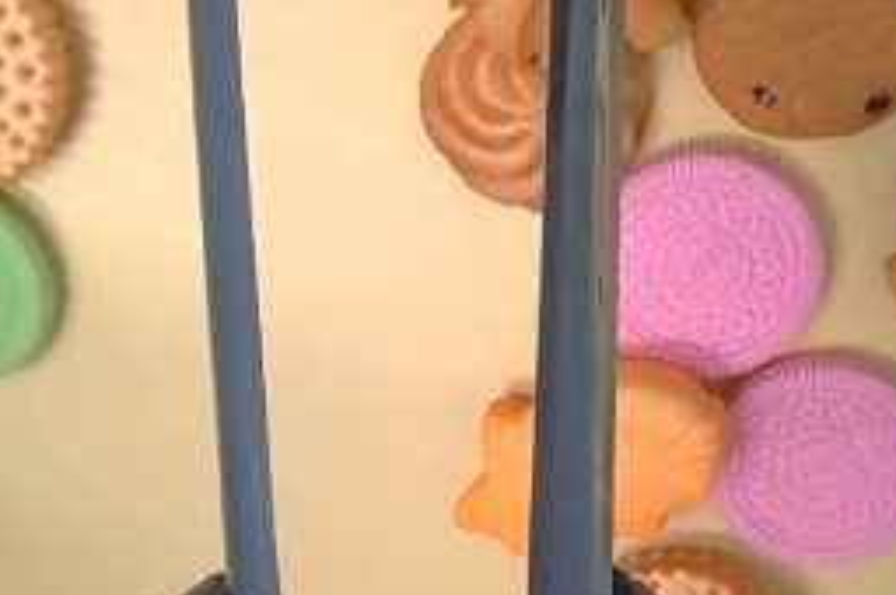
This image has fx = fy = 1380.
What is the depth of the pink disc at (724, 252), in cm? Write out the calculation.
True size ≈ 4.3 cm
Edge pixels: (724, 148), (724, 376)
Apparent size = 376 - 148 = 228 px
Distance = focal length × true size / apparent size = 1380 × 4.3 / 228 = 26.0 cm
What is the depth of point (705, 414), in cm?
25.5
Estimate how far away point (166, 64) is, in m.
0.267
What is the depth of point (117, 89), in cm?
27.1
